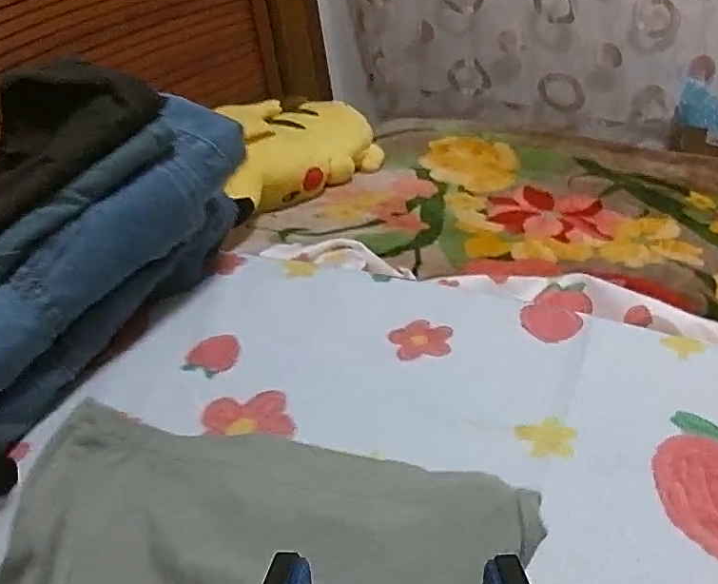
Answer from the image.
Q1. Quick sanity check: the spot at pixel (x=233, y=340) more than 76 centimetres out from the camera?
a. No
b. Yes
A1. a.

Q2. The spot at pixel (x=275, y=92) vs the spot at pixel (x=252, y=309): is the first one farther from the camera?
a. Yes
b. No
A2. a.

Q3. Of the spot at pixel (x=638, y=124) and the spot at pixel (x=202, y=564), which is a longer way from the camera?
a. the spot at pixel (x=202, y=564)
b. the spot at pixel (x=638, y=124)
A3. b.

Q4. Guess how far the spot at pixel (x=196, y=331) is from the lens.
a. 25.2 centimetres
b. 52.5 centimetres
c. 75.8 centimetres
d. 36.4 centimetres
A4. d.

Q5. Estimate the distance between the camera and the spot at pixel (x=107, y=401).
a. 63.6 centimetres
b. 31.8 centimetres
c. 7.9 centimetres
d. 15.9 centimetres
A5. b.

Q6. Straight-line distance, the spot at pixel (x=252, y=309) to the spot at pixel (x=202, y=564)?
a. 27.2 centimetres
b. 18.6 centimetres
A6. b.

